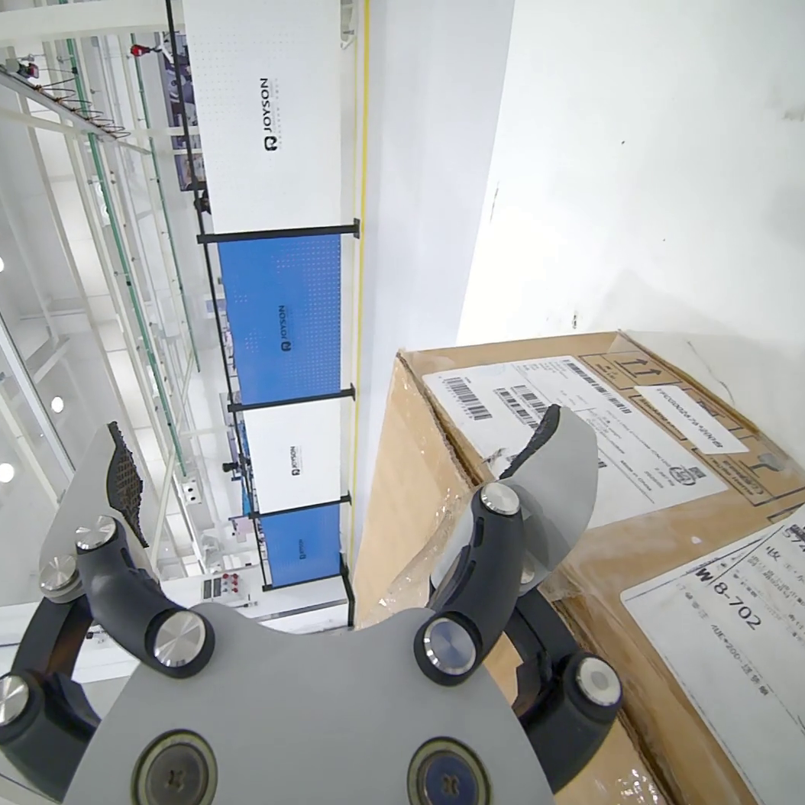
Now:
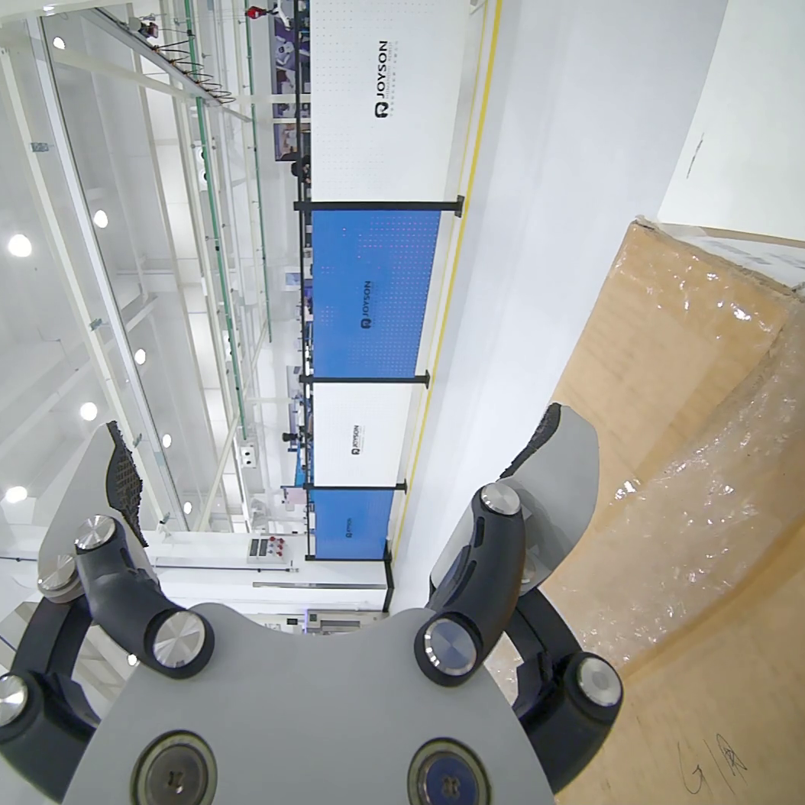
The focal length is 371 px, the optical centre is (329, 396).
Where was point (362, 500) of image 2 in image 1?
[310, 519]
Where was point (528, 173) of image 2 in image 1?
[413, 194]
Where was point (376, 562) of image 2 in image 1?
[333, 578]
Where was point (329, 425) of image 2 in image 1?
[265, 449]
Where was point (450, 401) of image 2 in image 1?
[376, 410]
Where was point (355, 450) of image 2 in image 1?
[295, 471]
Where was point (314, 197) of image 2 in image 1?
[215, 228]
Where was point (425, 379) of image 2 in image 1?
[351, 392]
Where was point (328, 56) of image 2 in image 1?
[211, 93]
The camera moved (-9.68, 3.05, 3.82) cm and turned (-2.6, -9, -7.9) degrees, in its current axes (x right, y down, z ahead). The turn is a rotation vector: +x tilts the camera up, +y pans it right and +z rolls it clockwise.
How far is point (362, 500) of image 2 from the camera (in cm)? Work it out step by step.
Same point in image 1: (310, 519)
Lens distortion: small
Corrected for the turn = (310, 519) rotated by (2.6, 9, 7.9) degrees = (353, 501)
Disparity in x = 353 - 362 = -9 px, too small to triangulate
Estimated depth ≈ 428.8 cm
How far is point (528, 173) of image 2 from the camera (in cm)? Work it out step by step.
Same point in image 1: (413, 194)
Lens distortion: too large to triangulate
Estimated depth ≈ 172.8 cm
